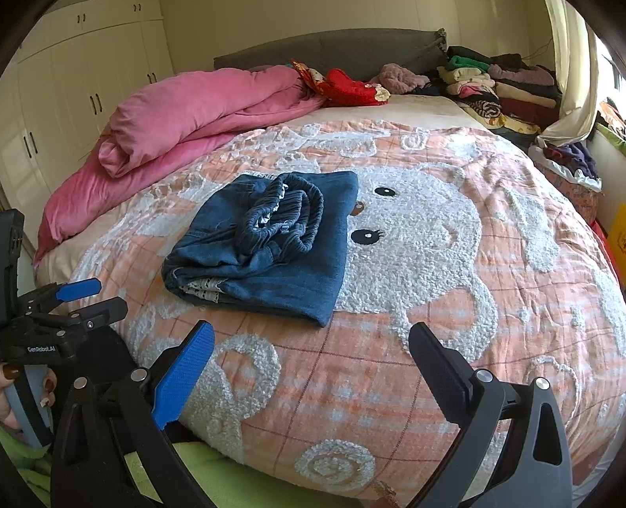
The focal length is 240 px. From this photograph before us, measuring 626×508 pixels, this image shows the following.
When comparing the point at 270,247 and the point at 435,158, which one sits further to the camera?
the point at 435,158

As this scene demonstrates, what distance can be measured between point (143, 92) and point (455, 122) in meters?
1.04

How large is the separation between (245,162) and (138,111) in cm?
38.9

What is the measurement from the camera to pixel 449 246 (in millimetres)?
228

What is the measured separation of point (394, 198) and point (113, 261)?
0.47m

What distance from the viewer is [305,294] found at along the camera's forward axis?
0.20m

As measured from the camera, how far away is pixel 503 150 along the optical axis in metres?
0.44

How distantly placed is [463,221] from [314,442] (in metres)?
0.28

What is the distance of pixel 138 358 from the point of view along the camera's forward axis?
218mm

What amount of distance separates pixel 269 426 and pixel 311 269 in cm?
14.2

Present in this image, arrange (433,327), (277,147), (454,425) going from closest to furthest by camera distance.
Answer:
(454,425), (433,327), (277,147)

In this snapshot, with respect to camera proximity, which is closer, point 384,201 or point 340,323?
point 340,323

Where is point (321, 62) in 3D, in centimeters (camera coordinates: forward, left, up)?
(156.4, -7.6, 161.8)

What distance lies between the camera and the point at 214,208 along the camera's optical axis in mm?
267

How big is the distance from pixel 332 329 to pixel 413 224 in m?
0.15

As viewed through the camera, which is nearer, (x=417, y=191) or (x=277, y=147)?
(x=417, y=191)

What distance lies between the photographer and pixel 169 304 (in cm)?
24.2

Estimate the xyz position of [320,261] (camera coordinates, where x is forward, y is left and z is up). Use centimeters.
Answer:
(22.1, -0.6, -0.7)

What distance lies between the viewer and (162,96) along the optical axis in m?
0.46

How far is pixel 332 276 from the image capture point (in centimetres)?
20.9

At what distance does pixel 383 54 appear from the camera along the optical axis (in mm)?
1368

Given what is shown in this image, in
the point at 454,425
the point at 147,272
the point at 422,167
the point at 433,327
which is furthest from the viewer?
the point at 422,167

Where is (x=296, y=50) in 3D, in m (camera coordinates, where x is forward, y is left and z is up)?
(1.567, 0.145, 1.795)
